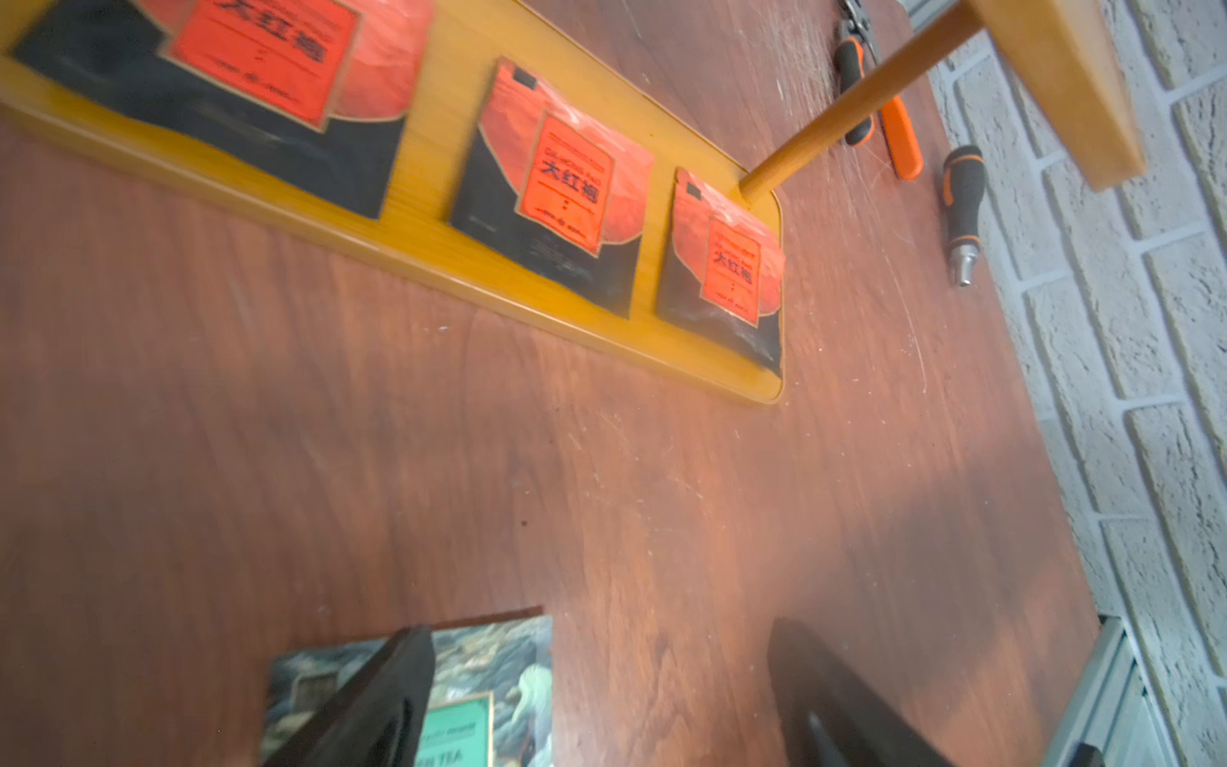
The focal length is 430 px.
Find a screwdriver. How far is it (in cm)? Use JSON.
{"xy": [965, 163], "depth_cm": 43.4}
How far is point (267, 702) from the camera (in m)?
0.11
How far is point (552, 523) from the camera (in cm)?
16.2
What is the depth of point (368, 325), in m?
0.14
